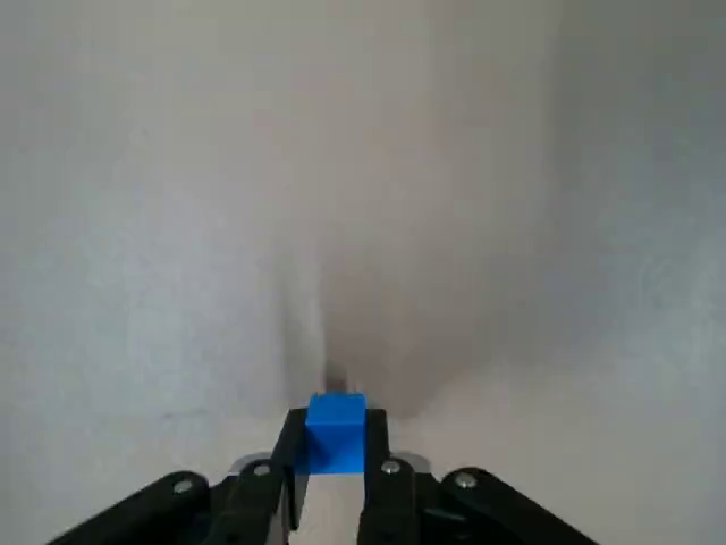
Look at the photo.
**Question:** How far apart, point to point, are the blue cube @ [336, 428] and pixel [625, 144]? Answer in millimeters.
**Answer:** about 140mm

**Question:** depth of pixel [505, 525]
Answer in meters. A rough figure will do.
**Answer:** about 0.09m

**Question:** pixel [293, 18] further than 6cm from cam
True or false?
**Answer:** true

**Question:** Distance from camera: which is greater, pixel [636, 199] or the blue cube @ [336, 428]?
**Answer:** pixel [636, 199]

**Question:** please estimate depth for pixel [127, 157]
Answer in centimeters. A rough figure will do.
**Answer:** about 16cm

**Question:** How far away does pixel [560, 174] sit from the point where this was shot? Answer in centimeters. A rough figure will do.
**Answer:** about 16cm

